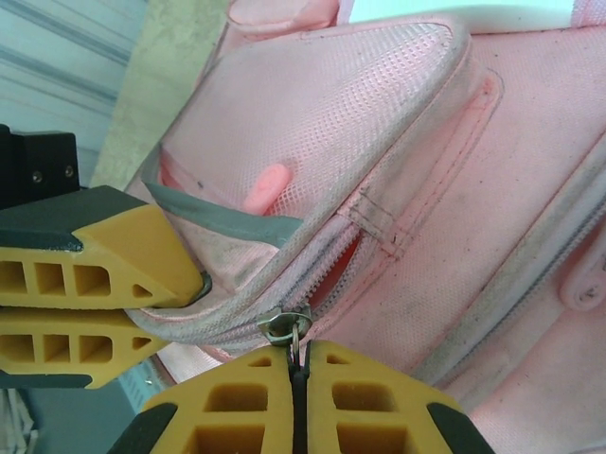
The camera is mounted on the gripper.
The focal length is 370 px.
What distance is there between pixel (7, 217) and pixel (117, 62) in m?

0.653 m

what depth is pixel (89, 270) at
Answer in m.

0.109 m

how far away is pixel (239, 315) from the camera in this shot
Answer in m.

0.099 m

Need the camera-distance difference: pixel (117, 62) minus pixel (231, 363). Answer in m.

0.568 m

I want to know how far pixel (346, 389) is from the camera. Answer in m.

0.071 m

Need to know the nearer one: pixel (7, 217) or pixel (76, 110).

Pixel (7, 217)

